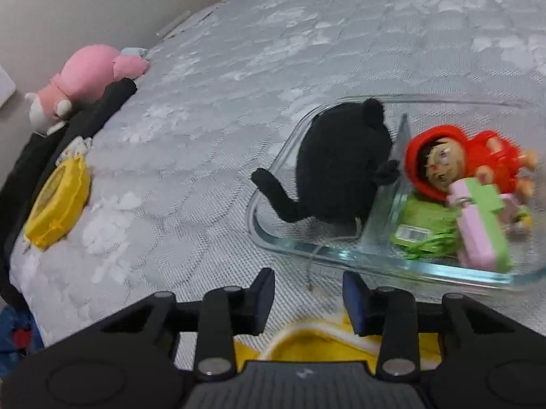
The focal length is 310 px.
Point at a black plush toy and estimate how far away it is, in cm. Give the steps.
Location: (344, 164)
Edge pixels: (283, 220), (386, 127)
Size in the image = sqrt((386 - 283)**2 + (220 - 127)**2) = 139 px
Real size ~ 9.3 cm
Depth = focal length * real size / size in the image = 310 * 9.3 / 139 = 20.7 cm
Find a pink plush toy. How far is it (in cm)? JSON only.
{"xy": [94, 67], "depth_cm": 78.3}
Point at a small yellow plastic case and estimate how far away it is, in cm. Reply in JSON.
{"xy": [63, 196], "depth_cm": 39.4}
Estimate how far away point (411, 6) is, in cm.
44.9
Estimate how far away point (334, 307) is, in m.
0.194
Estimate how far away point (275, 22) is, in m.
0.631
